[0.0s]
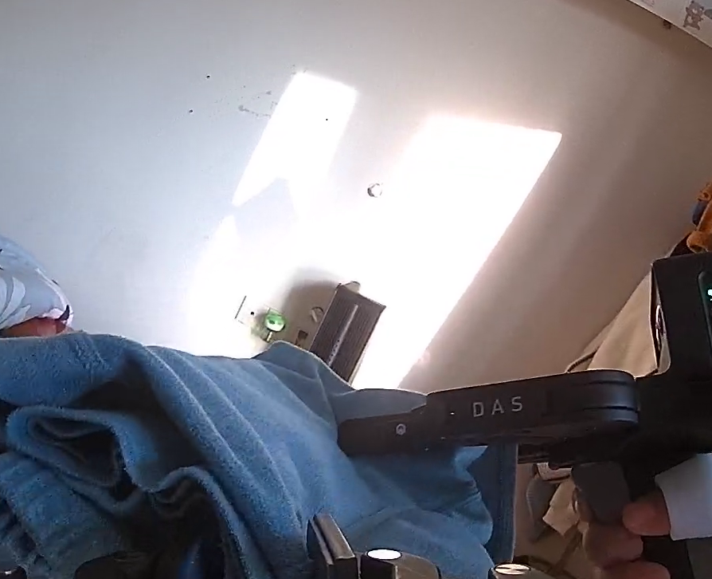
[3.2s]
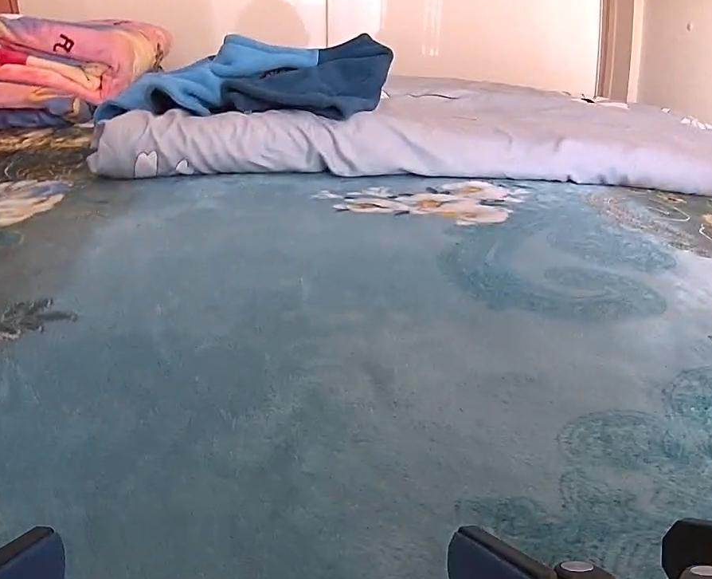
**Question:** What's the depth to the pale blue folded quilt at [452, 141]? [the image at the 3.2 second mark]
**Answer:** 67.2 cm

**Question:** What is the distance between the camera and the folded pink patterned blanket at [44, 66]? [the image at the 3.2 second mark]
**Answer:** 101.2 cm

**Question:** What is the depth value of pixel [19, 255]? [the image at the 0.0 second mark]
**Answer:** 76.9 cm

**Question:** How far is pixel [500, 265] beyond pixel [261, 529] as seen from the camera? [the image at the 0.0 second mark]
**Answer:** 159.4 cm

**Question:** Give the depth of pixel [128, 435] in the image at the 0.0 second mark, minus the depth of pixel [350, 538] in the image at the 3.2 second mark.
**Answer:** -5.2 cm

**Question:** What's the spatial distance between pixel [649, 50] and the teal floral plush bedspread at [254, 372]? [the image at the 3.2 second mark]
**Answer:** 386.8 cm

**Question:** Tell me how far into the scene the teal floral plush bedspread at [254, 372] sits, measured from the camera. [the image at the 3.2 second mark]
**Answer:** 27.4 cm

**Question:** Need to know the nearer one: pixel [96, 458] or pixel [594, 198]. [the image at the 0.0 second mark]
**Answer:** pixel [96, 458]

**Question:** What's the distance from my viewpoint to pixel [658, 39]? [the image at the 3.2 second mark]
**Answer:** 311.6 cm

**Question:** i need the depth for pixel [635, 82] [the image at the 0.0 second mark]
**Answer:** 168.9 cm

